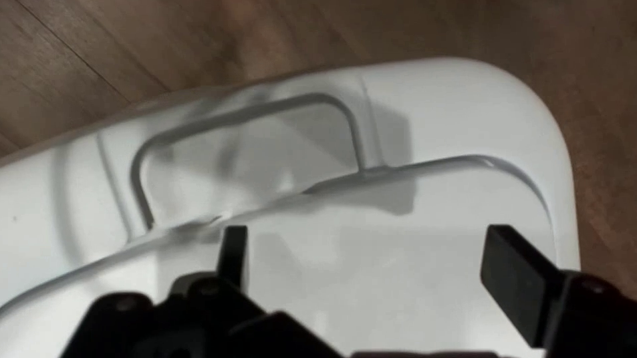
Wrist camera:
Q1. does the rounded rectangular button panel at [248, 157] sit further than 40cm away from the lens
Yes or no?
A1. No.

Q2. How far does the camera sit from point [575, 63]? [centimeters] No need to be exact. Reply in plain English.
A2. Relative to the camera, point [575, 63] sits at a depth of 95cm.

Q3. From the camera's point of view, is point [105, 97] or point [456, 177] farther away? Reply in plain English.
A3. Of point [456, 177] and point [105, 97], the more distant from the viewpoint is point [105, 97].

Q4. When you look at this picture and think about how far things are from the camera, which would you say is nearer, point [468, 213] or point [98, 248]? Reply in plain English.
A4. Of point [468, 213] and point [98, 248], the one in front from the camera's view is point [98, 248].

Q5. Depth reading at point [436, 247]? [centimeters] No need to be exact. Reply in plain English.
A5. Relative to the camera, point [436, 247] sits at a depth of 21cm.

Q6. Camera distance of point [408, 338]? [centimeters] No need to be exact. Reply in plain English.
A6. From where the picture was taken, point [408, 338] is about 22cm away.

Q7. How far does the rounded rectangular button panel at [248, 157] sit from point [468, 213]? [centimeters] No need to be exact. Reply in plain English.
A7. A straight line from point [468, 213] to the rounded rectangular button panel at [248, 157] would be 10cm long.

